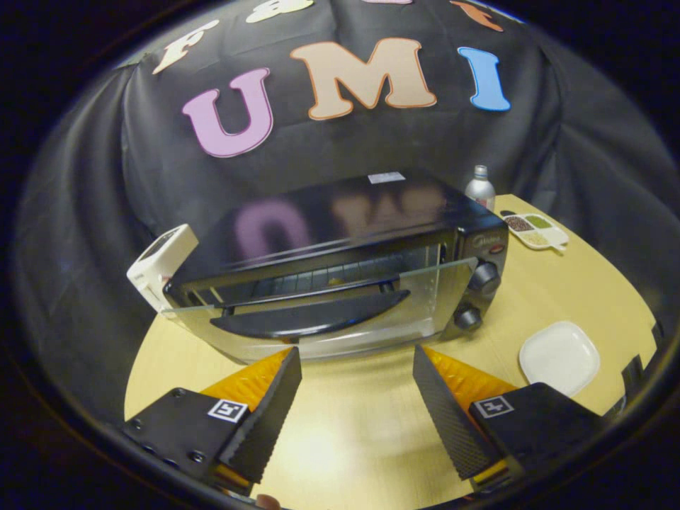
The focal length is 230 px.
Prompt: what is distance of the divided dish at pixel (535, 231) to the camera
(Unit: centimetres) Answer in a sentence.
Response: Along the camera's viewing axis, the divided dish at pixel (535, 231) is 41.9 centimeters out.

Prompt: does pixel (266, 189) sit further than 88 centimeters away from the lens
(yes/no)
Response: No.

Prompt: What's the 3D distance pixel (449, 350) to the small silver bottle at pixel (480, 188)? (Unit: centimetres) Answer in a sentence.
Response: From pixel (449, 350) to the small silver bottle at pixel (480, 188) it is 34.3 centimeters.

